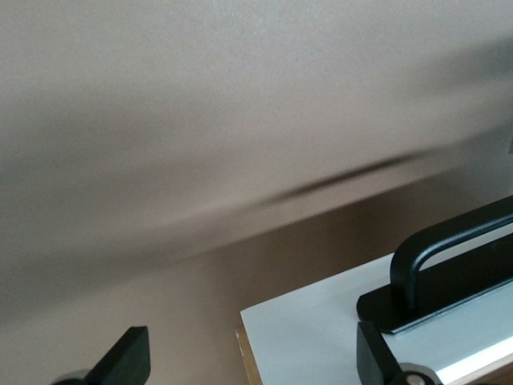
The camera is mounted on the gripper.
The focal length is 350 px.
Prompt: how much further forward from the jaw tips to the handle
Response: 1.9 cm

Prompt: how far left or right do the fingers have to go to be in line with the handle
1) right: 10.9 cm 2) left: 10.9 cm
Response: 1)

